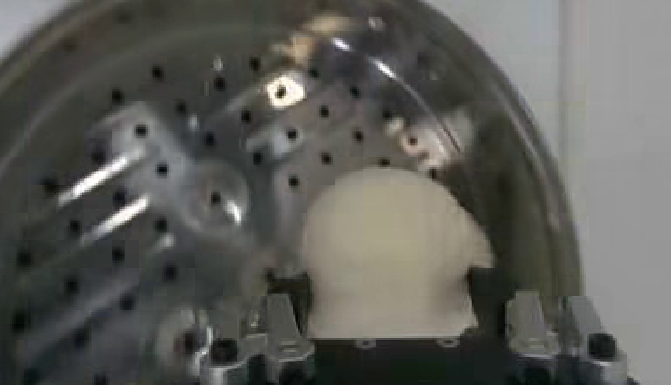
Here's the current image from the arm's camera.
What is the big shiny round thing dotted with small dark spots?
A metal pan with holes
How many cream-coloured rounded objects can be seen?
There is one cream-coloured rounded object.
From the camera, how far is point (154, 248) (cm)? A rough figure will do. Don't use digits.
Thirty centimetres
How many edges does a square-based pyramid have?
A square-based pyramid has eight edges.
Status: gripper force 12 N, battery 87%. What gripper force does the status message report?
The reported gripper force is 12 N.
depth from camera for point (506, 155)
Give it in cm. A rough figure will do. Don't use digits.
Thirty-three centimetres
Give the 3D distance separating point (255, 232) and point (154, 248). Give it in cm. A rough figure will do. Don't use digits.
Five centimetres
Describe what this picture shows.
A pale, smooth, rounded object sits at the gripper in front of a shiny round metal surface with small holes, with a plain light area to the right.
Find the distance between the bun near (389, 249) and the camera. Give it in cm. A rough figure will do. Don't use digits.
Twenty-four centimetres
